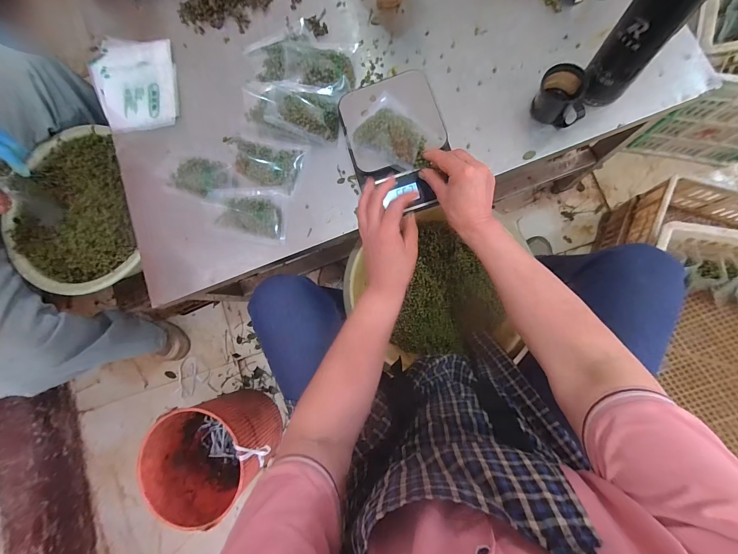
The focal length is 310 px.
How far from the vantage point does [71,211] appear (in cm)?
70.4

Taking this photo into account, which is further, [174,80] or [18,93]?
[18,93]

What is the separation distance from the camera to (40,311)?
0.658 meters

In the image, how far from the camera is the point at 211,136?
22.29 inches

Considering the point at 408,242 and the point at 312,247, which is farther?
the point at 312,247

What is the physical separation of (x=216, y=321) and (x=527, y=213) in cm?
105.4

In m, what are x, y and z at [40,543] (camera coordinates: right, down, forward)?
(-0.955, 0.775, 0.905)

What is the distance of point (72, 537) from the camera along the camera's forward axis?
38.45 inches

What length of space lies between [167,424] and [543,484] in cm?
89.0

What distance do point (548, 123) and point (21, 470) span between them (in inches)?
64.30

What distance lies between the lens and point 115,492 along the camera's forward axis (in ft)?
3.376

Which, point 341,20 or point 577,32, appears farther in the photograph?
point 341,20

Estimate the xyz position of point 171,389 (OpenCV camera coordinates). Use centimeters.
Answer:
(-65.4, 37.1, 102.9)

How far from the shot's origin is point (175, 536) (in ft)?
3.283

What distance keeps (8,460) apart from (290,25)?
1.405m

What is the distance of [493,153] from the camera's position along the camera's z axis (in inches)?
20.16

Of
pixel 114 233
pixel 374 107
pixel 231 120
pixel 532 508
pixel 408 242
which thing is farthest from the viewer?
pixel 114 233

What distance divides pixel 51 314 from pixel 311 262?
0.575 meters

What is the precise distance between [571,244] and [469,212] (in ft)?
2.299

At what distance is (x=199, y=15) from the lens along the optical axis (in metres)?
0.630

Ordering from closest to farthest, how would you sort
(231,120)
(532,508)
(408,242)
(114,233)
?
(532,508)
(408,242)
(231,120)
(114,233)

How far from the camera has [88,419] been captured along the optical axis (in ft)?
3.574

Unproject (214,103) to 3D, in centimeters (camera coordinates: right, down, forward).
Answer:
(-29.2, -33.0, 59.0)
